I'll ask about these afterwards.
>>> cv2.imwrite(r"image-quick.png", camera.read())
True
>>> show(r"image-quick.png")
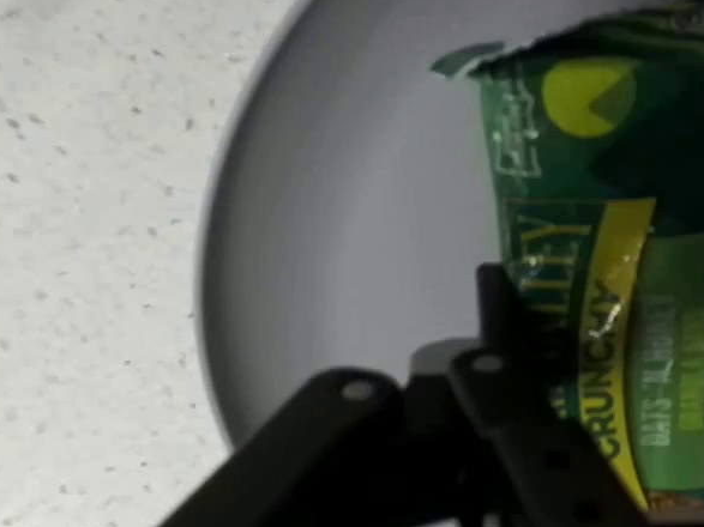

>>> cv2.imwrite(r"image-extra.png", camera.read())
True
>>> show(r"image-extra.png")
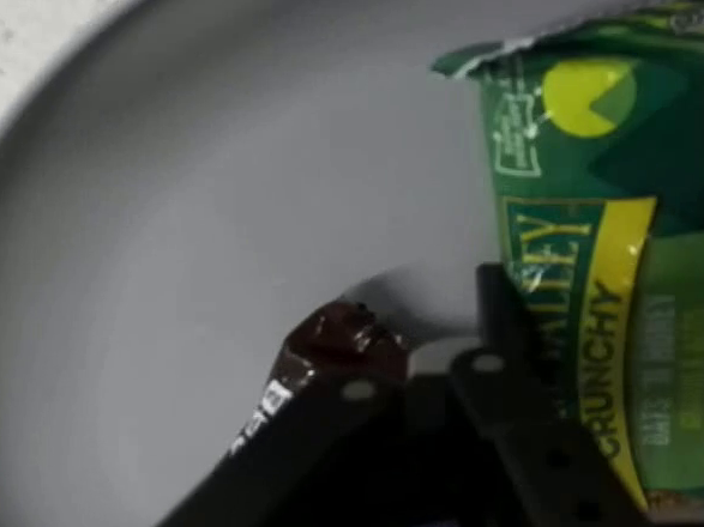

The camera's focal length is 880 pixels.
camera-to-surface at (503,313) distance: 144 millimeters
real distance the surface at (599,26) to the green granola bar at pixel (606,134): 18 millimeters
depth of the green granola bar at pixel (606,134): 136 millimeters
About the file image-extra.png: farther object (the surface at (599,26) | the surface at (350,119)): the surface at (350,119)
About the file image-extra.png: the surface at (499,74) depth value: 139 millimeters
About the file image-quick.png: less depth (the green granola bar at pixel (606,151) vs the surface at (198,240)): the green granola bar at pixel (606,151)
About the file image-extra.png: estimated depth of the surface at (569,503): 90 millimeters
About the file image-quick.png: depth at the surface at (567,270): 147 millimeters
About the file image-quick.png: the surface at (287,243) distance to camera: 222 millimeters
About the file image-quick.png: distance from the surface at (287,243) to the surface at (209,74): 45 millimeters
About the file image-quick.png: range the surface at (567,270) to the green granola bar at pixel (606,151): 22 millimeters
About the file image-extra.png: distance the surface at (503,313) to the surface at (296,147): 66 millimeters
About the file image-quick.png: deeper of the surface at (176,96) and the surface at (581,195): the surface at (176,96)
